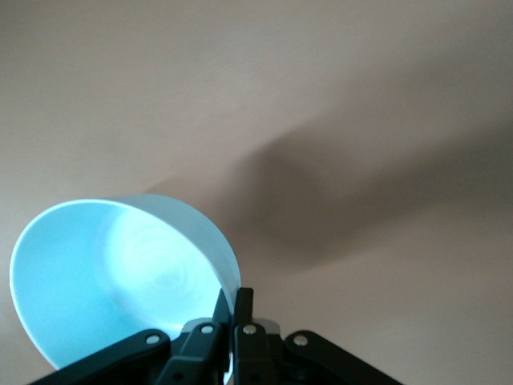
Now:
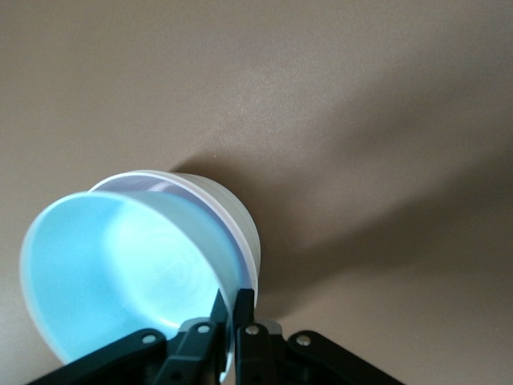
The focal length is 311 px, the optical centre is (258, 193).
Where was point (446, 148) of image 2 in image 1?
[274, 220]
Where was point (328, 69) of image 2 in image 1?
[211, 166]
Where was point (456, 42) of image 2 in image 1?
[277, 166]
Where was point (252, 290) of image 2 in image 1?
on the gripper
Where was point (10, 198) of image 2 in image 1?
[13, 203]
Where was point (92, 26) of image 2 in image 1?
[69, 109]
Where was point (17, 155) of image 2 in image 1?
[18, 177]
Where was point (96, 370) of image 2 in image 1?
on the gripper
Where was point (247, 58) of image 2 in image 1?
[166, 149]
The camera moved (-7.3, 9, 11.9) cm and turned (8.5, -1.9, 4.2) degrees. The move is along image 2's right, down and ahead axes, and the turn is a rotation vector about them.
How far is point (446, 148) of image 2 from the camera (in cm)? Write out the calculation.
Same point in image 1: (274, 220)
Lens distortion: small
Corrected for the turn = (274, 220) rotated by (-8.5, 1.9, -4.2) degrees = (289, 266)
Parallax in x = 289 - 446 = -157 px
Pixels from centre = 289 - 258 = 31 px
Depth = (focal length * move right - pixels from centre * move ahead) / parallax = (311 * (-7.3) - 31 * 11.9) / (-157) = (-2270.3 - 368.9) / (-157) = -2639.2 / (-157) = 16.8 cm
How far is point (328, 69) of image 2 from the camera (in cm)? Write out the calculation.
Same point in image 1: (211, 166)
Lens distortion: small
Corrected for the turn = (211, 166) rotated by (-8.5, 1.9, -4.2) degrees = (221, 215)
Parallax in y = 215 - 69 = 146 px
Pixels from centre = 215 - 193 = 22 px
Depth = (focal length * move down - pixels from centre * move ahead) / parallax = (311 * 9 - 22 * 11.9) / 146 = (2799 - 261.8) / 146 = 2537.2 / 146 = 17.4 cm
